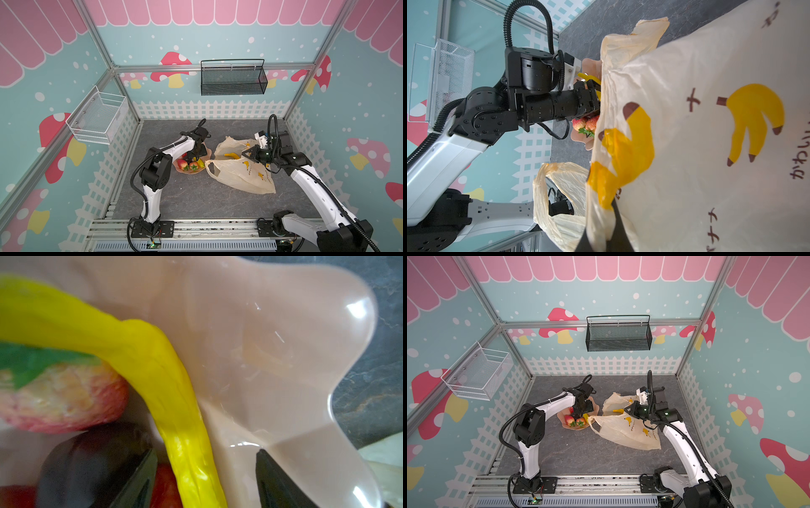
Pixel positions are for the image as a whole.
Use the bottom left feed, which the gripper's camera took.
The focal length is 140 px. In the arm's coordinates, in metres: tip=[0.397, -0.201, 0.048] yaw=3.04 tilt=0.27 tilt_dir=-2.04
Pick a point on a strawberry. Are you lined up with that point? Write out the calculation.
Strawberry: pixel (65, 397)
Where the gripper would land: (201, 454)
Offset right in the image: about -0.068 m
Offset up in the image: about 0.046 m
Image right, in the arm's axes = (cos(yaw), sin(yaw)) = (cos(3.04), sin(3.04)) = (-0.995, 0.101)
Image up, in the arm's axes = (-sin(yaw), cos(yaw)) = (-0.101, -0.995)
Move = offset right * image right + offset up * image up = -0.068 * (-0.995, 0.101) + 0.046 * (-0.101, -0.995) = (0.063, -0.053) m
Goal = tip + move = (0.397, -0.201) + (0.063, -0.053) = (0.460, -0.254) m
Distance to move = sqrt(0.063^2 + (-0.053)^2) = 0.082 m
Lined up (within 0.02 m)? 0.082 >= 0.02, so no
